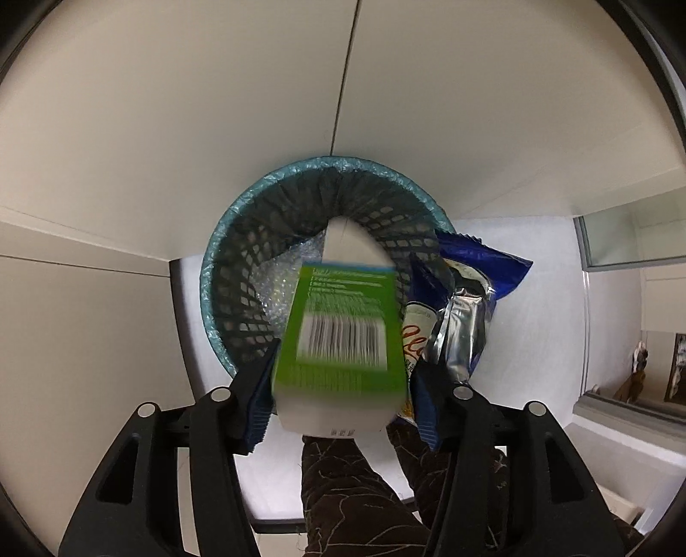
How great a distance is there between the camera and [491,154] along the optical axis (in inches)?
10.98

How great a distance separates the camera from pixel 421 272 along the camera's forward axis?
0.11 metres

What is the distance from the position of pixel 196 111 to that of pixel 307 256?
0.964 feet

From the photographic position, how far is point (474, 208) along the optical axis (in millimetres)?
590

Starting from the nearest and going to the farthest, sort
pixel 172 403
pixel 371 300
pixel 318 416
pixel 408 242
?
pixel 318 416
pixel 371 300
pixel 408 242
pixel 172 403

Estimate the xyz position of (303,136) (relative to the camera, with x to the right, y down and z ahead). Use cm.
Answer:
(-3.5, -13.7, 22.0)

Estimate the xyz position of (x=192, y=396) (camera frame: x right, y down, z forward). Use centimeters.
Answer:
(-42.3, 32.7, 61.5)

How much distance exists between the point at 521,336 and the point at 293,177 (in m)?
0.98

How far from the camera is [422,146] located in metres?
0.26

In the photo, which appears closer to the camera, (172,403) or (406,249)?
(406,249)

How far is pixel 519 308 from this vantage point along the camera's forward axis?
2.673ft

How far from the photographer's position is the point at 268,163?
26.2 centimetres

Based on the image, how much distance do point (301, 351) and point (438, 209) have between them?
0.805ft

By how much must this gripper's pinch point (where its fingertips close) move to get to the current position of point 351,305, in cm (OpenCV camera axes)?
(0.4, -2.6, -3.1)

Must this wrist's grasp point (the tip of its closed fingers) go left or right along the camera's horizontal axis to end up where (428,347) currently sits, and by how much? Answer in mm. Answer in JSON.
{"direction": "right", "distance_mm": 34}

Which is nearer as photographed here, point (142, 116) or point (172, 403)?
point (142, 116)

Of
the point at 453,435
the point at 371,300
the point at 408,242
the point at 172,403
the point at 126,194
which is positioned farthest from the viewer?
the point at 172,403

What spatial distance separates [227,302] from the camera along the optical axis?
10.75 inches

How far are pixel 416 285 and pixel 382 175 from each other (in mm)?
201

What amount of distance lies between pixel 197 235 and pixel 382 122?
438 mm

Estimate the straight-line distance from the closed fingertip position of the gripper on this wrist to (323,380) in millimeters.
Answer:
48

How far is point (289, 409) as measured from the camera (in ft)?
0.27

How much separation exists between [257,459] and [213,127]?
0.96 m

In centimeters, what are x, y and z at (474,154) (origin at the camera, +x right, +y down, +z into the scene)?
(17.4, -16.5, 28.3)

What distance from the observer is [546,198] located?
0.50 meters

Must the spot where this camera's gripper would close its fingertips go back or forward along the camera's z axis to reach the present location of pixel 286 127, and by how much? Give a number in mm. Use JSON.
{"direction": "forward", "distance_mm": 68}

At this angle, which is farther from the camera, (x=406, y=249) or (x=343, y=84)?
(x=406, y=249)
